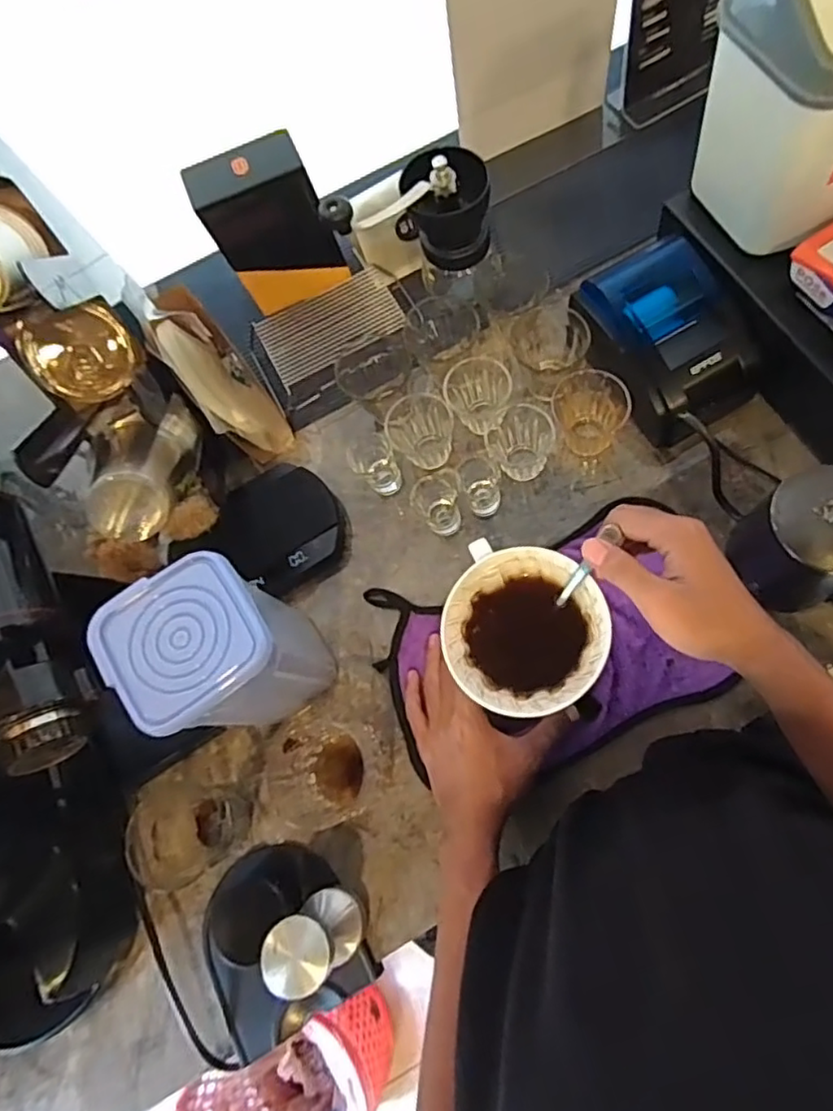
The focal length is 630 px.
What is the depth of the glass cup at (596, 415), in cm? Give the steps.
Opposite edges: (591, 367), (591, 462)
True span ≈ 9.9 cm
Span in the image = 462 − 367 = 95 px
Depth = focal length × true span / span in the image = 630 × 9.9 / 95 = 65.7 cm
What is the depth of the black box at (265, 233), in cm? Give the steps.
Opposite edges: (231, 149), (302, 302)
True span ≈ 18.7 cm
Span in the image = √((302 − 231)² + (302 − 149)²) = 169 px
Depth = focal length × true span / span in the image = 630 × 18.7 / 169 = 69.7 cm
